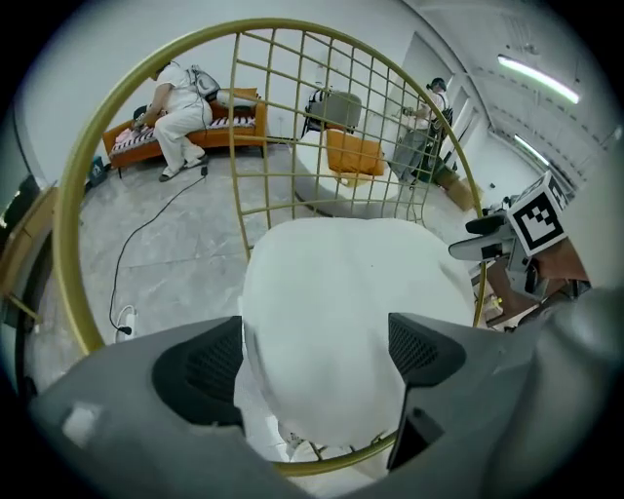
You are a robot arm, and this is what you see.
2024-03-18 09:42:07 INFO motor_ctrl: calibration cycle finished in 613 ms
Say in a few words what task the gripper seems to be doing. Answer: Handling a white cushion or cloth
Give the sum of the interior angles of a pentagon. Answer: The interior angles of a pentagon add up to 540 degrees.
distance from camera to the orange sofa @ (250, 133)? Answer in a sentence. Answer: The orange sofa @ (250, 133) sits 43.0 in from the camera.
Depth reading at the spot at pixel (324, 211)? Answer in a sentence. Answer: Measured from the camera, the spot at pixel (324, 211) is 39.0 in away.
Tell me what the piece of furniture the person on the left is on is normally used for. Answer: It is normally used for sitting on.
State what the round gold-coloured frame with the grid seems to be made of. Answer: It seems to be made of metal.
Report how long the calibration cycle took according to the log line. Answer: The calibration cycle took 613 ms.
